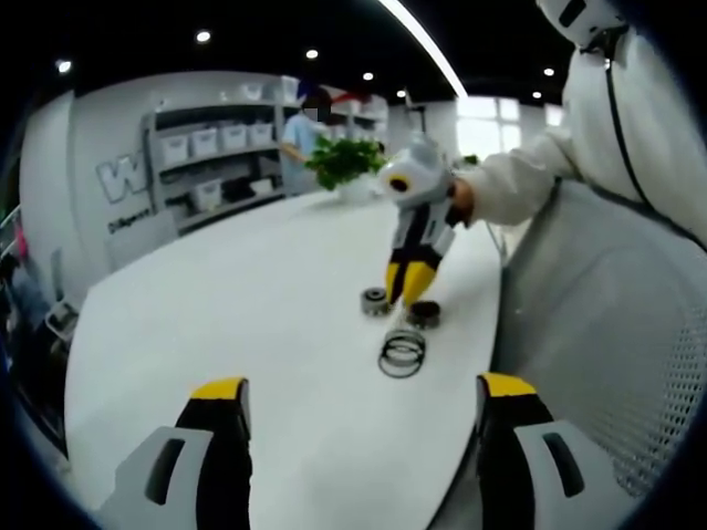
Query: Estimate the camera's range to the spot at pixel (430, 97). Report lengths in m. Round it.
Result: 4.03 meters
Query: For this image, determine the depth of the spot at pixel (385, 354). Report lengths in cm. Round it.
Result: 23 centimeters
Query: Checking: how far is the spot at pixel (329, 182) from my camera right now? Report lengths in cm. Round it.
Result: 94 centimeters
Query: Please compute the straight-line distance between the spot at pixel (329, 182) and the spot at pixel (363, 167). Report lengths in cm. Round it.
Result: 16 centimeters
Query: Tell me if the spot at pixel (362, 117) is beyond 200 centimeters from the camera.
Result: yes
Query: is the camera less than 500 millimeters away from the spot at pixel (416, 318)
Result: yes
